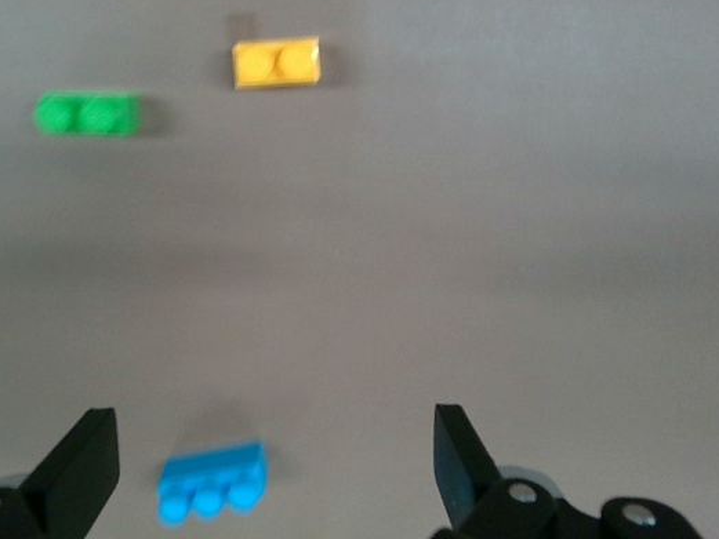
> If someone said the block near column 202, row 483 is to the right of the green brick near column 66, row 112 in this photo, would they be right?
yes
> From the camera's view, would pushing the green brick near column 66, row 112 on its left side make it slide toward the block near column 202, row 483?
yes
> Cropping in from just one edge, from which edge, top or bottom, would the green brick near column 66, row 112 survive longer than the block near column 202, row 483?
bottom
